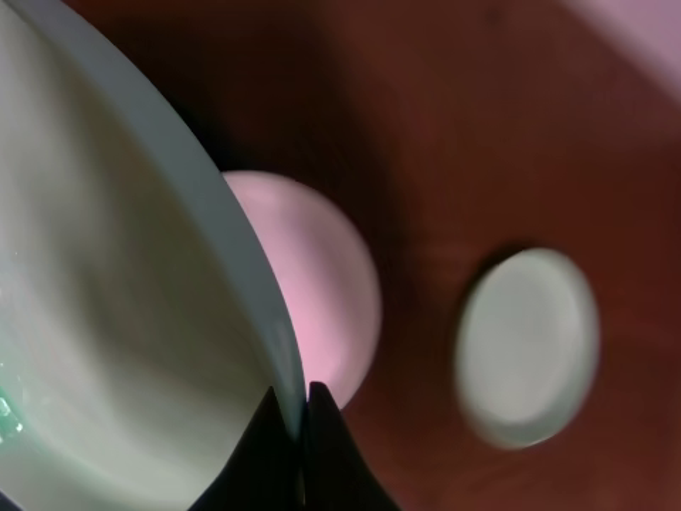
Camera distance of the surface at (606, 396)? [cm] About 56.8 centimetres from the camera.
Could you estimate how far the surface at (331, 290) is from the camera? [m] It's roughly 0.346 metres from the lens.
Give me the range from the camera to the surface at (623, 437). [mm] It's 586 millimetres away.
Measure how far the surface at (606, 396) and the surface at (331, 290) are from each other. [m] Just about 0.409 metres.
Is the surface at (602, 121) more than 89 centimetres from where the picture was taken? no
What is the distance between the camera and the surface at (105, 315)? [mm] Roughly 121 millimetres from the viewpoint.
